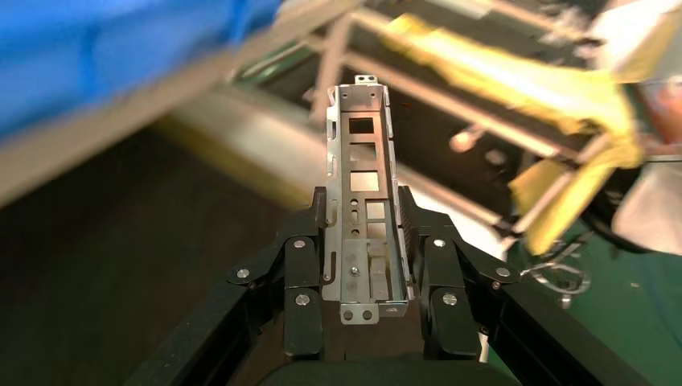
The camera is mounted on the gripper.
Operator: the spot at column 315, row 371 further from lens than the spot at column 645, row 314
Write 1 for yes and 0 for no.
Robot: 0
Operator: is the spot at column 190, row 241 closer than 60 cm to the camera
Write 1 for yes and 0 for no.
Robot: 1
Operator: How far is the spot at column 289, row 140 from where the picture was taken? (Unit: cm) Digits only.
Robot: 52.8
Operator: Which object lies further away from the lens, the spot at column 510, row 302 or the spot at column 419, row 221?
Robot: spot at column 419, row 221
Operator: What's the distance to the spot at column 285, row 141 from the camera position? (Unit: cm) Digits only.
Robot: 52.4
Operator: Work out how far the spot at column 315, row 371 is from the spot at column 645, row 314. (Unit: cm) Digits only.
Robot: 195.8
